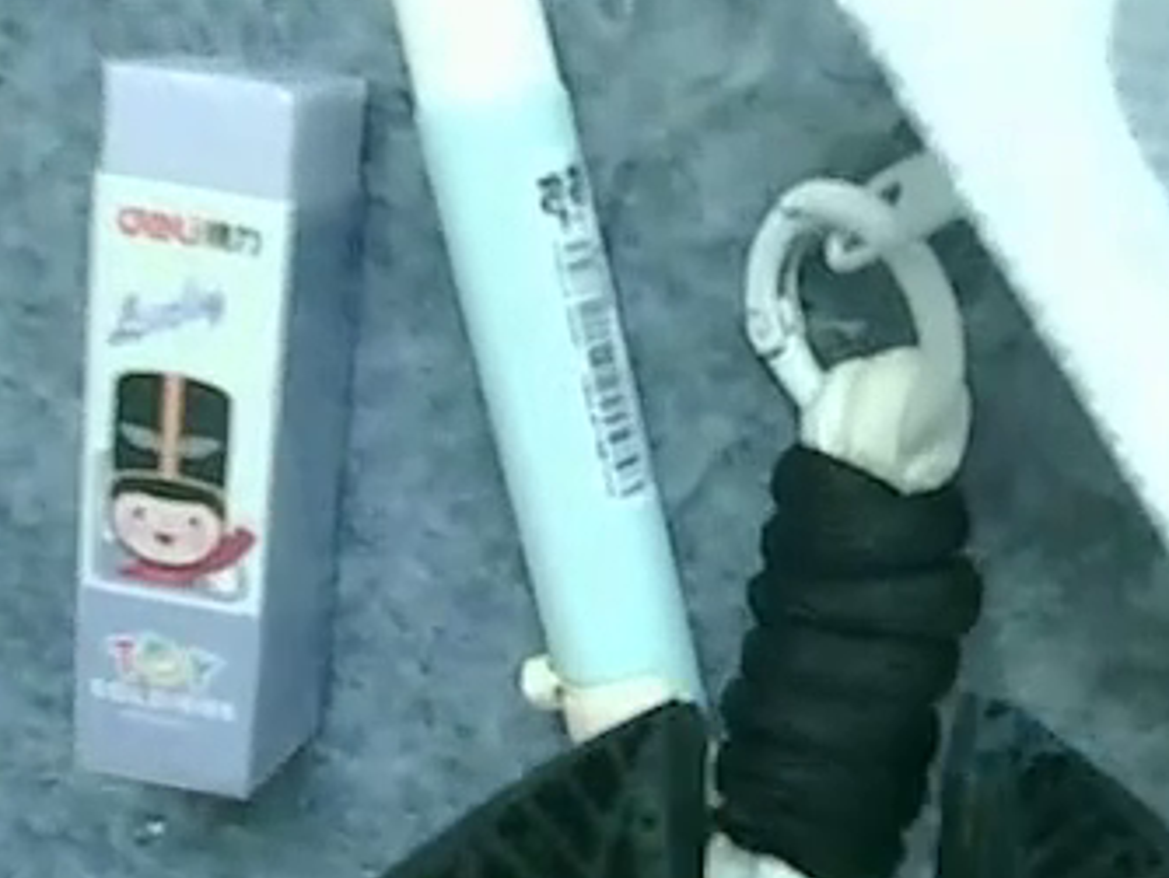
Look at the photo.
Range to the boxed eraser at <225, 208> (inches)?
I'd say 4.7 inches.
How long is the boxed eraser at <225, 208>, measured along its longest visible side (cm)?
About 5.9 centimeters.
